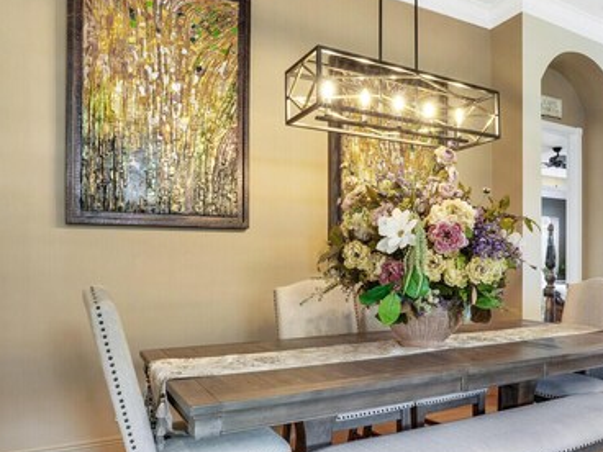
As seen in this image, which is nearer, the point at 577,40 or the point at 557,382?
the point at 557,382

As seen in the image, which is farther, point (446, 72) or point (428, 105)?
point (446, 72)

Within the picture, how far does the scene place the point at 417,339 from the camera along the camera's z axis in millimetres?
2154

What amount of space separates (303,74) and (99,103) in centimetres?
116

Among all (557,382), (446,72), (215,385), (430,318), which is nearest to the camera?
(215,385)

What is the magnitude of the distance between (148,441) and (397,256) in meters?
1.07

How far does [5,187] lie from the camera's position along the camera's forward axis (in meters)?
2.90

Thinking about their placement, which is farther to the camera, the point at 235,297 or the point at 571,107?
the point at 571,107

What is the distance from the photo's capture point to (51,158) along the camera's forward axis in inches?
117

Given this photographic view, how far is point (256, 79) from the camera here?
3.45 m

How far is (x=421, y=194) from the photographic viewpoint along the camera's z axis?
6.97ft

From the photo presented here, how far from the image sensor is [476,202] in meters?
4.31

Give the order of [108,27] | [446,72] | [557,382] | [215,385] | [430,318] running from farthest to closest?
[446,72]
[108,27]
[557,382]
[430,318]
[215,385]

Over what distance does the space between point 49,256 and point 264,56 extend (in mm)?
1709

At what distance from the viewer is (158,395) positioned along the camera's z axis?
70.6 inches

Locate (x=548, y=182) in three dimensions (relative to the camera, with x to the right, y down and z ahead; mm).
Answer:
(3237, -578, 6599)

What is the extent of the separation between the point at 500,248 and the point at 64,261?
2.22 metres

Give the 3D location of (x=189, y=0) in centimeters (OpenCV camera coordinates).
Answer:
(-61, -128, 327)

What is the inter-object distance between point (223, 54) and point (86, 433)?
2267 millimetres

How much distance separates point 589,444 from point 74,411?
2544 mm

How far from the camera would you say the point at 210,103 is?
326 centimetres

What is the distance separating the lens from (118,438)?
9.80ft

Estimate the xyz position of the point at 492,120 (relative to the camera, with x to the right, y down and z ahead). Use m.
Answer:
(1.02, -0.56, 2.74)
